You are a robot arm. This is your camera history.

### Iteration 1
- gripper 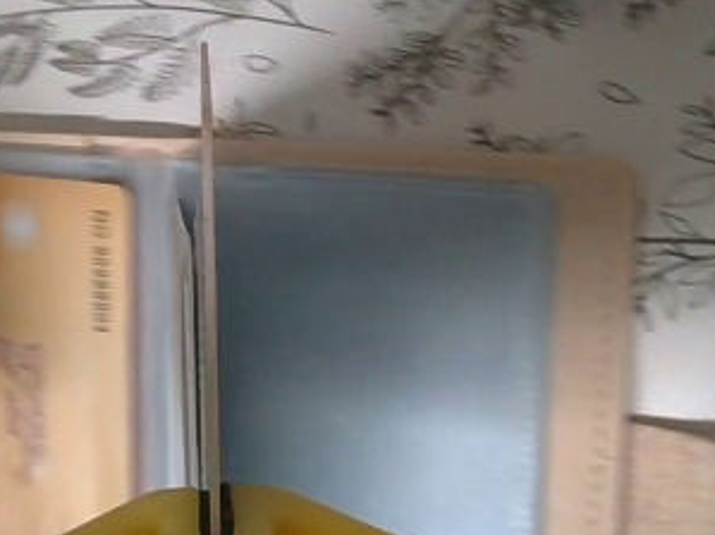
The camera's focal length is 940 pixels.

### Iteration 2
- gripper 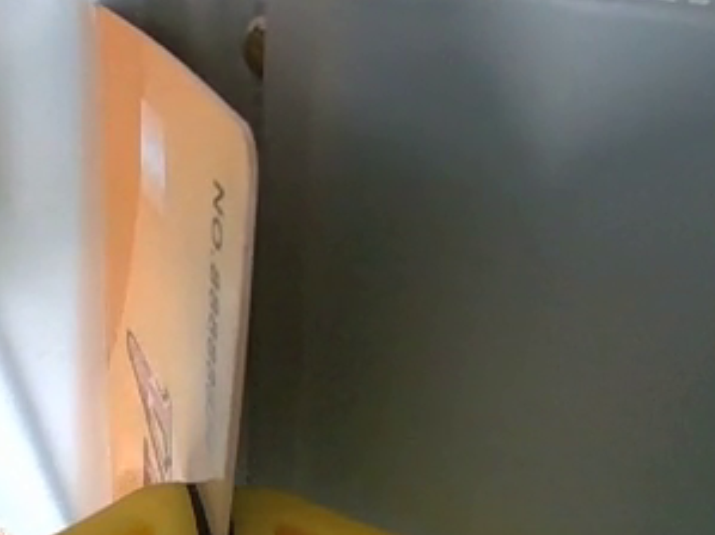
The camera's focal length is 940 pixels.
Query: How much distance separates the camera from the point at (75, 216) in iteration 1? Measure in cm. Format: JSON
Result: {"answer_cm": 18.6}
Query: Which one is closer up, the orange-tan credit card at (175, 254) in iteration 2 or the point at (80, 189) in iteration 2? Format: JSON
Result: {"answer": "orange-tan credit card at (175, 254) in iteration 2"}
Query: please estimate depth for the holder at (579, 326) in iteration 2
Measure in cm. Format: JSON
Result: {"answer_cm": 8.7}
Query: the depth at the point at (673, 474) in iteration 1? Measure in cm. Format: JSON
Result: {"answer_cm": 15.6}
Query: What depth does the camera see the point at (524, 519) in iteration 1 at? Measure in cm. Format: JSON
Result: {"answer_cm": 16.4}
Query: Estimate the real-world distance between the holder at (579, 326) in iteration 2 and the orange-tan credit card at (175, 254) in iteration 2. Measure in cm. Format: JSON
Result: {"answer_cm": 3.9}
